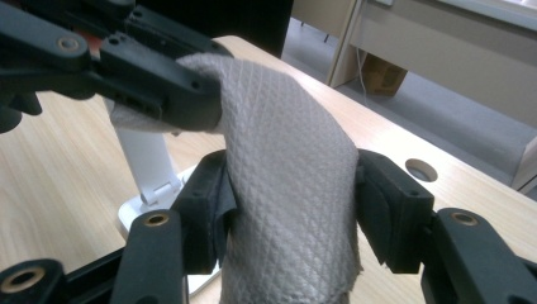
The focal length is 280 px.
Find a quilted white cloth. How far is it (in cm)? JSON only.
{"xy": [291, 262], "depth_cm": 8.2}
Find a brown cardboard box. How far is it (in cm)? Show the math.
Pixel: (383, 75)
Edges: (362, 70), (399, 87)
Apparent span = √((399 - 362)² + (87 - 70)²) = 41 px
Actual span ≈ 28.2 cm
Depth = focal length · actual span / apparent span = 280 · 28.2 / 41 = 192.6 cm
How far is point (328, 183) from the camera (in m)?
0.096
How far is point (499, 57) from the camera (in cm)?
122.3
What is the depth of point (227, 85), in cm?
9.3
